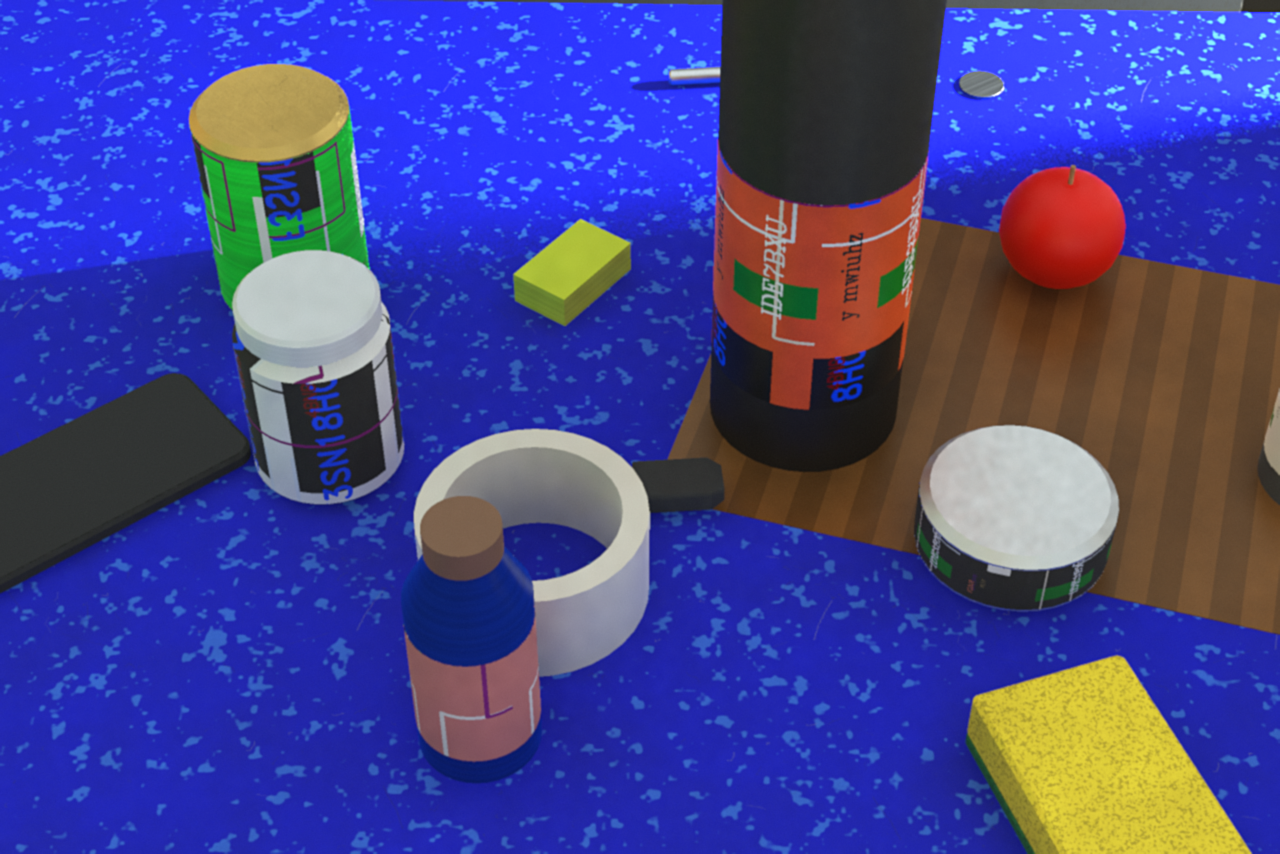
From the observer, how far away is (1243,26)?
1.191 m

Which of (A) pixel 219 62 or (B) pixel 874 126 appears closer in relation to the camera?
(B) pixel 874 126

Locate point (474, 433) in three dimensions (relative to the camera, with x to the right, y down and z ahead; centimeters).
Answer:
(-7.7, 0.3, 95.5)

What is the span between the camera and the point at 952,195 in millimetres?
1080

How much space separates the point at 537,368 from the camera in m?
0.987

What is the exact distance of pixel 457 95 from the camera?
1144 millimetres

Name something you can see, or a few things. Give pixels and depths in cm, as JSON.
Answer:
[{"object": "block", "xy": [572, 272], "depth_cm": 101.0}]

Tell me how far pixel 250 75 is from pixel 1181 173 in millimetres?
489

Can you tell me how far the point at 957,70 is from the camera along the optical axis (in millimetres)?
1160

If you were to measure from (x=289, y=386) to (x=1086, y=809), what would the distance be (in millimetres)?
366

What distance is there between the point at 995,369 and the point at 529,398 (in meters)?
0.224

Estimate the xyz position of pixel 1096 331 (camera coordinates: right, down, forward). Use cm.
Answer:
(22.3, -4.7, 100.4)

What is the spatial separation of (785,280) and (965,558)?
0.456ft

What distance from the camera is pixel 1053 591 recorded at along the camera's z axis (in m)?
0.866

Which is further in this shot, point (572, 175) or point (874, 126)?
point (572, 175)

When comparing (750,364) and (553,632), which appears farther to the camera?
(750,364)

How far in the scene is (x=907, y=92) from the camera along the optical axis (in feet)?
2.625

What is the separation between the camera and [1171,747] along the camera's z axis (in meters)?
0.792
